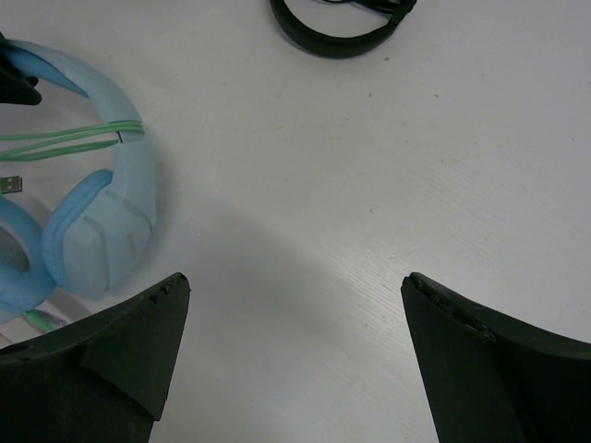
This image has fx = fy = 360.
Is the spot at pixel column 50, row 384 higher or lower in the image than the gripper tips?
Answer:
Lower.
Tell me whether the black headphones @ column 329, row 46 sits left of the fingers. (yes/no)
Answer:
No.
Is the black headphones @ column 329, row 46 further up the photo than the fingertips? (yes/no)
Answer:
Yes.
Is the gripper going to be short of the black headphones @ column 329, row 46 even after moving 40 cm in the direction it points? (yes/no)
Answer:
No.
